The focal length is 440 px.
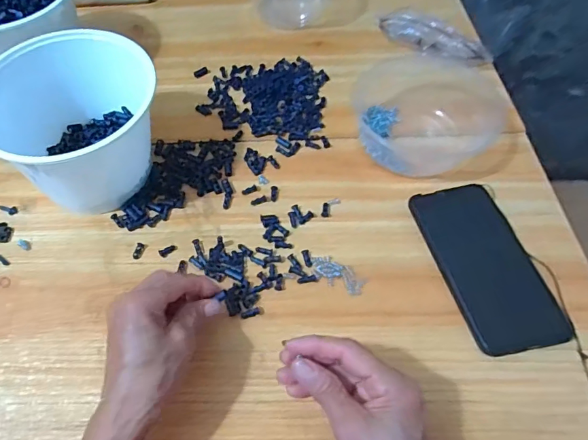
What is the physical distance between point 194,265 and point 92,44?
232mm

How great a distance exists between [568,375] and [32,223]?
503 mm

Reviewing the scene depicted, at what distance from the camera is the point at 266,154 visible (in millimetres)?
491

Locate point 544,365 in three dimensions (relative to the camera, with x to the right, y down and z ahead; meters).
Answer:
(0.196, 0.119, 0.388)

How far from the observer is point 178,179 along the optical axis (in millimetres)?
458

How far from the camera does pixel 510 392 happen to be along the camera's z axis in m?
0.373

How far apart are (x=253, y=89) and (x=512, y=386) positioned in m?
0.404

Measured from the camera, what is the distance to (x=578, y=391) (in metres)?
0.382

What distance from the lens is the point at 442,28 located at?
597 mm

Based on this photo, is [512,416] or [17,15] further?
[17,15]

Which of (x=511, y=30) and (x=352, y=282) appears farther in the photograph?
(x=511, y=30)

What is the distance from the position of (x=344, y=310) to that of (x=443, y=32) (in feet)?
1.293

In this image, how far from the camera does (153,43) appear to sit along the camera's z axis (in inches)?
23.87

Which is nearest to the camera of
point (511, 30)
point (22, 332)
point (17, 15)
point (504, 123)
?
point (22, 332)

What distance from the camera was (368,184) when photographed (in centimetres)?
47.8

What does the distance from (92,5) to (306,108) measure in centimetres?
37.8

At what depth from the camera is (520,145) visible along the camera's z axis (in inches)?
20.85

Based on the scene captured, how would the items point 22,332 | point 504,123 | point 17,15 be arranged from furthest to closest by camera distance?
point 504,123, point 17,15, point 22,332

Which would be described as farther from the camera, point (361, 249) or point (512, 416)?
point (361, 249)

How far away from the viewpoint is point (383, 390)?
0.289 meters

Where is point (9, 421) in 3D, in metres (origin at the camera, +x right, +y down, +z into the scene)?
(-0.234, 0.167, 0.318)

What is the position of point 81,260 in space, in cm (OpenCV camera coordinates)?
(-21.0, 4.0, 39.7)

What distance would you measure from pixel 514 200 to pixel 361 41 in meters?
0.290
